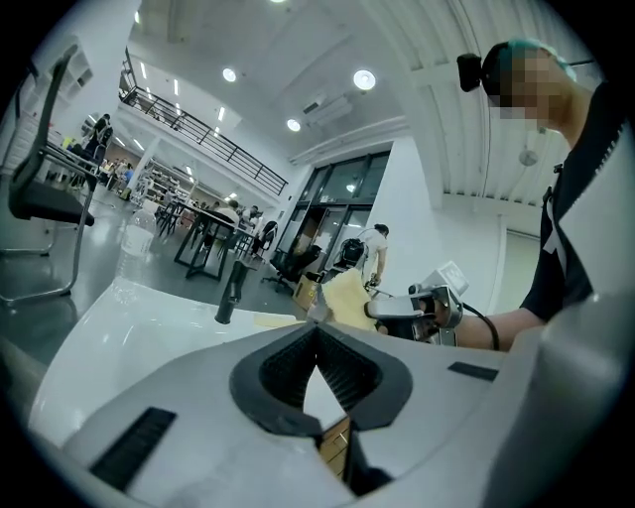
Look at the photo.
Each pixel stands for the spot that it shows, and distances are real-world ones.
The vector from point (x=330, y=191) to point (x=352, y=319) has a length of 5.09 m.
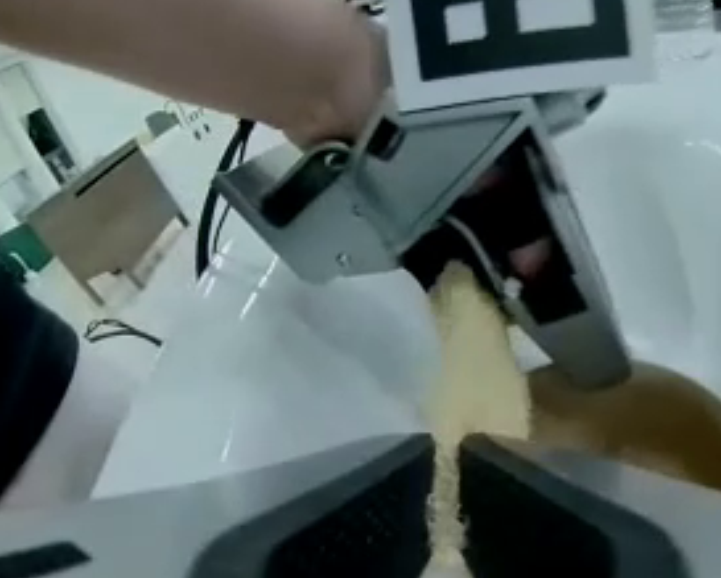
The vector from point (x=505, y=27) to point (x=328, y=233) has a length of 0.09 m.
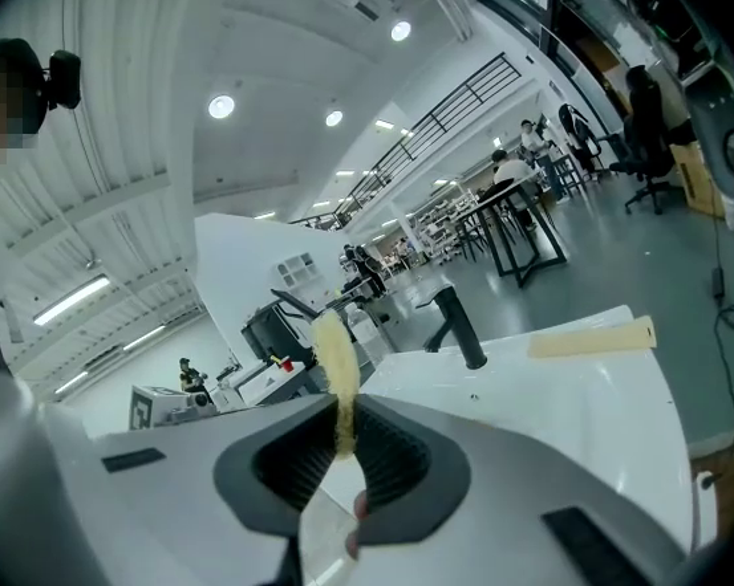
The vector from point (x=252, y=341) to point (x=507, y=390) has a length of 3.15 m.
